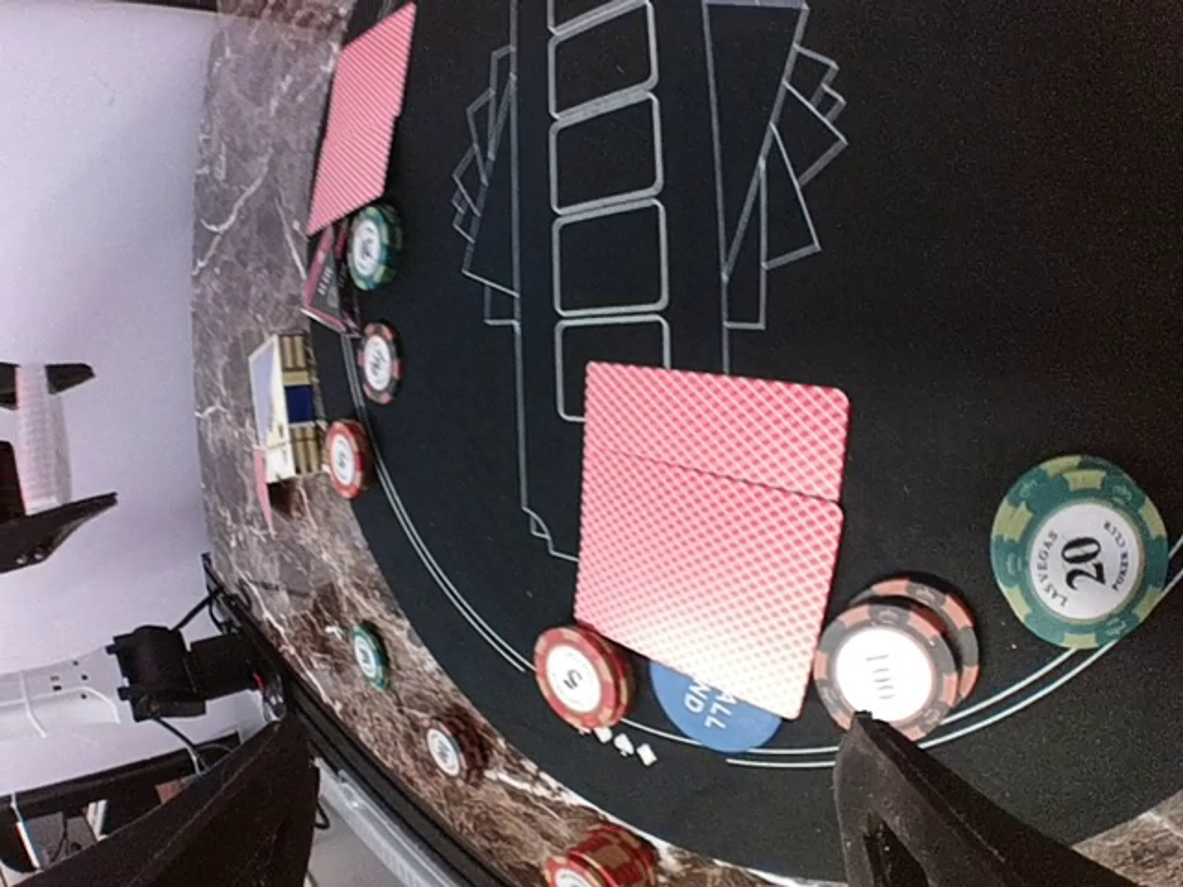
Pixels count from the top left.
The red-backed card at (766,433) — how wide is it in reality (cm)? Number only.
2.7
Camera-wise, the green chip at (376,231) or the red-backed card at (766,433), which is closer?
red-backed card
